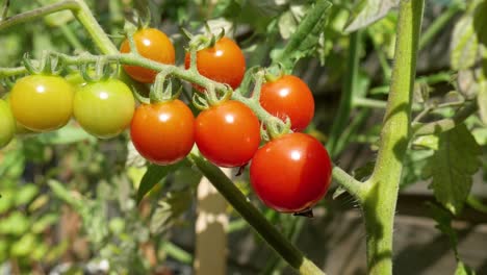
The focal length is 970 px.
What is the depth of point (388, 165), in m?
0.339
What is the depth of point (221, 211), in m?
0.605
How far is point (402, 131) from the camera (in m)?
0.336
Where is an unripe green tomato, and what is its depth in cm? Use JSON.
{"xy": [104, 107], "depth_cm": 32.6}
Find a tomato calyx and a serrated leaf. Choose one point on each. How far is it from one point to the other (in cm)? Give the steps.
Tomato calyx: at (159, 91), depth ≈ 33.3 cm
Serrated leaf: at (454, 167), depth ≈ 41.0 cm
Gap across the image ≈ 12.1 cm
Depth gap = 41.0 − 33.3 = 7.7 cm
Distance = √(gap across the image² + depth gap²) = √(12.1² + 7.7²) = 14.3 cm
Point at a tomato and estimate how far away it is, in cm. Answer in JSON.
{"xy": [290, 172], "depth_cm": 32.5}
